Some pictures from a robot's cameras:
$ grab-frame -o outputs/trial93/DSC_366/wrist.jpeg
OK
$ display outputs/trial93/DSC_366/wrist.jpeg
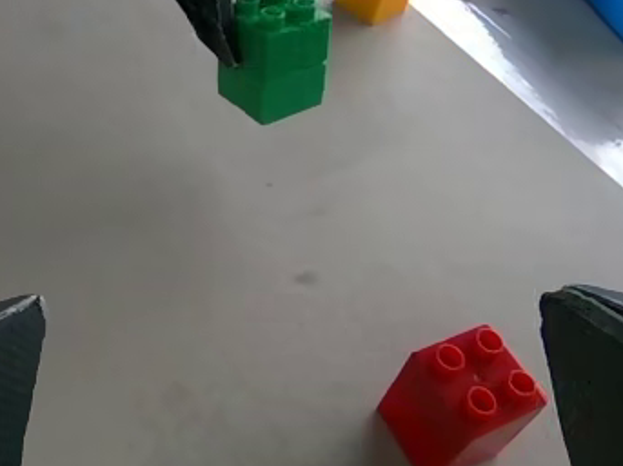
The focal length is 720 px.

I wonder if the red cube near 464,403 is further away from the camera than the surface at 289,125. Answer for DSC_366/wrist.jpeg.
no
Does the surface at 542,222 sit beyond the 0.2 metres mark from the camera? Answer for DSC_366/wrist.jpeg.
yes
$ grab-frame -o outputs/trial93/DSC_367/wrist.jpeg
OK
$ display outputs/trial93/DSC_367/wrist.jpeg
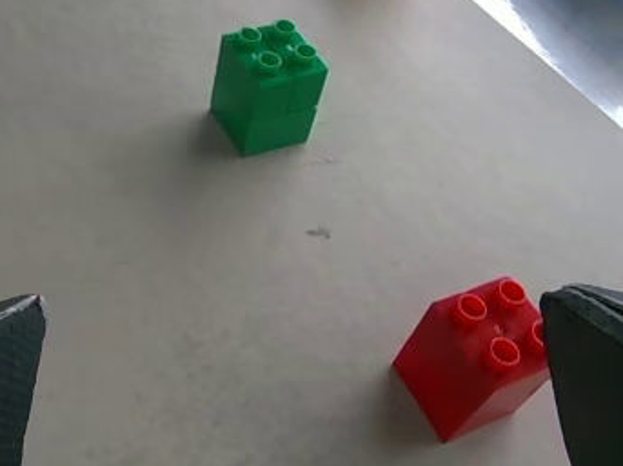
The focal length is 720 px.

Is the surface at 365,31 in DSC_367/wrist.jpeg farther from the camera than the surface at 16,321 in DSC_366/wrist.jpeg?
yes
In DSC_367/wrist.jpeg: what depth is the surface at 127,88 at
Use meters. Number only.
0.283
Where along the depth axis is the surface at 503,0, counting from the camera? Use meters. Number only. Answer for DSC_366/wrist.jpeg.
0.423
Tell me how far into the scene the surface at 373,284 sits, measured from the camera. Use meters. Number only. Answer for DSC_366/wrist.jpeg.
0.270
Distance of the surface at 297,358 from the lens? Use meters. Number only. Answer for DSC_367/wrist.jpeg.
0.223
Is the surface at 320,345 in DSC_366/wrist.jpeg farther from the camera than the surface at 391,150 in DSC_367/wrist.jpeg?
no
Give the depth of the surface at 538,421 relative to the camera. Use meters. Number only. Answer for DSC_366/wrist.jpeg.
0.245
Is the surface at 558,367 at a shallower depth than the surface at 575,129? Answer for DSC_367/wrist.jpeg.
yes
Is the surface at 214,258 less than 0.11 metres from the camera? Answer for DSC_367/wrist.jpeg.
no
